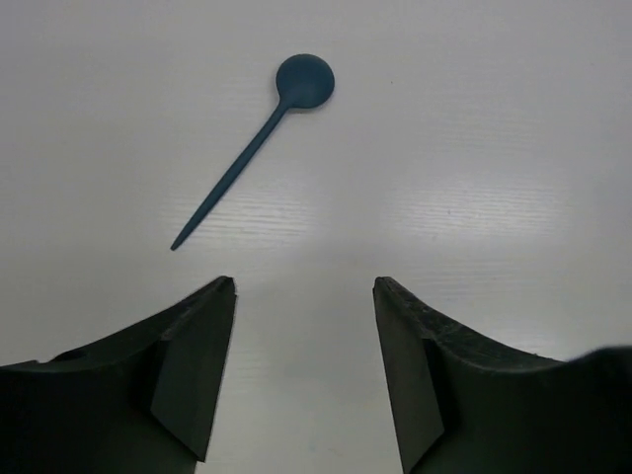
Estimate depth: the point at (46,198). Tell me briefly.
The depth of the point at (46,198) is 0.280 m.
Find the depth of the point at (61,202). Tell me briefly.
From where the picture was taken, the point at (61,202) is about 0.280 m away.
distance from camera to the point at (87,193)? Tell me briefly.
In this image, the depth of the point at (87,193) is roughly 0.281 m.
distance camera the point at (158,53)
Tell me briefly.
The point at (158,53) lies at roughly 0.285 m from the camera.
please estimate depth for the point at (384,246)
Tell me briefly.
In this image, the depth of the point at (384,246) is roughly 0.286 m.
